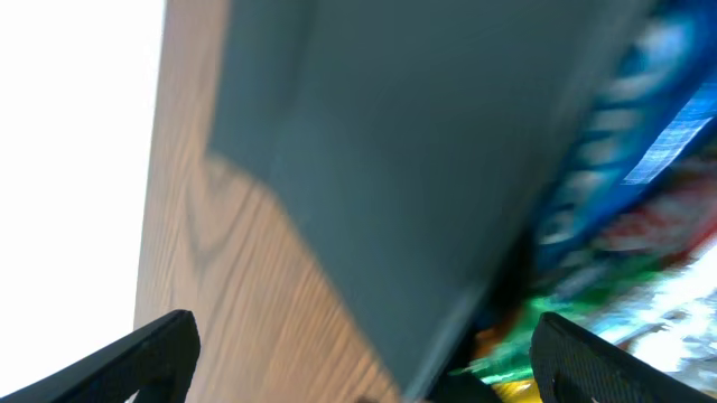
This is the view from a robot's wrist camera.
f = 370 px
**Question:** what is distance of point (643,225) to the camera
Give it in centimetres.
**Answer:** Approximately 12.1 cm

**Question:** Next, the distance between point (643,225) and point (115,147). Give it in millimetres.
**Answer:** Approximately 401 mm

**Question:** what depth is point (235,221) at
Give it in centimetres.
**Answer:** Approximately 31.2 cm

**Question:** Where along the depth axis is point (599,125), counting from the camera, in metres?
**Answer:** Approximately 0.131 m

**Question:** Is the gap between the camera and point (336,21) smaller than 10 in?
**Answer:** Yes

